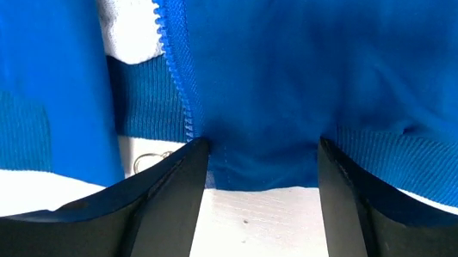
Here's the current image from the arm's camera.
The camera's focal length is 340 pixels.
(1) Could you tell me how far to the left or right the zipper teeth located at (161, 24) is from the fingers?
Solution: left by 36 millimeters
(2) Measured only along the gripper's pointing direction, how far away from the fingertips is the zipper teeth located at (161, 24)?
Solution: 21 millimeters
